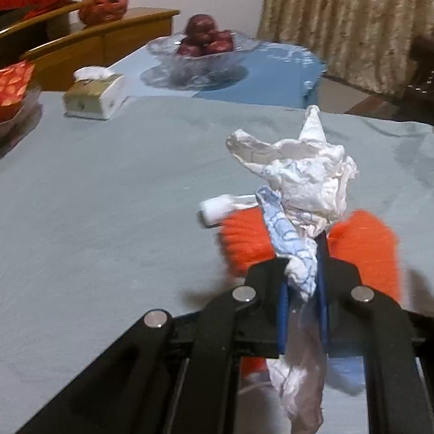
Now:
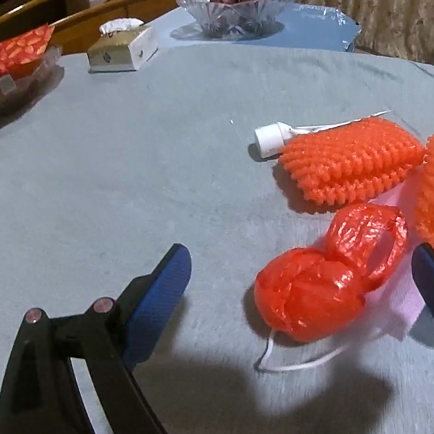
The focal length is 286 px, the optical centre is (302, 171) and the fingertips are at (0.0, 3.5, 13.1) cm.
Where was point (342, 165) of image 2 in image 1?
[266, 245]
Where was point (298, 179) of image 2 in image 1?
[232, 253]
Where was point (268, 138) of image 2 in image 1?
[212, 210]
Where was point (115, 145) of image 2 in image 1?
[87, 202]
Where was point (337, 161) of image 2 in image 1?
[262, 242]
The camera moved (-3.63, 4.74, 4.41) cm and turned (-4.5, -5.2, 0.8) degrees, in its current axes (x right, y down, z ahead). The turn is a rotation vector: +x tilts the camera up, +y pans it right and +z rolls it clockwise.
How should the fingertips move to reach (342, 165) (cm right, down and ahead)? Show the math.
Match in image 1: (266, 245)
Lens distortion: small
Without the rotation = (266, 245) rotated by (4.5, 5.2, -0.8) degrees = (293, 221)
Disparity in y = 221 - 165 = 56 px
Pixels from centre = 221 - 171 = 50 px
Depth = (focal length * move down - pixels from centre * move ahead) / disparity = (286 * 4.74 - 50 * 4.41) / 56 = (1355.64 - 220.5) / 56 = 1135.14 / 56 = 20.3 cm
Right of the camera = (x - centre x) * depth / focal length = (342 - 302) * 20.3 / 286 = 2.8 cm
Down from the camera = (y - centre y) * depth / focal length = (165 - 171) * 20.3 / 286 = -0.4 cm
Offset = (right, down, depth) - fingertips = (2.8, -0.4, 20.3) - (0.0, 3.5, 13.1) = (2.8, -3.9, 7.2) cm
If I closed now, would that point be between the fingertips? no
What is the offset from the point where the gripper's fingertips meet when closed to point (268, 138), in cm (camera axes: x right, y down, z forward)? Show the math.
Match in image 1: (212, 210)
Lens distortion: small
Without the rotation = (212, 210) rotated by (4.5, 5.2, -0.8) degrees = (241, 188)
Disparity in y = 188 - 138 = 50 px
Pixels from centre = 188 - 171 = 17 px
Depth = (focal length * move down - pixels from centre * move ahead) / disparity = (286 * 4.74 - 17 * 4.41) / 50 = (1355.64 - 74.97) / 50 = 1280.67 / 50 = 25.6 cm
Right of the camera = (x - centre x) * depth / focal length = (268 - 302) * 25.6 / 286 = -3.0 cm
Down from the camera = (y - centre y) * depth / focal length = (138 - 171) * 25.6 / 286 = -3.0 cm
Offset = (right, down, depth) - fingertips = (-3.0, -3.0, 25.6) - (0.0, 3.5, 13.1) = (-3.0, -6.5, 12.5) cm
If I closed now, would that point be between the fingertips? no
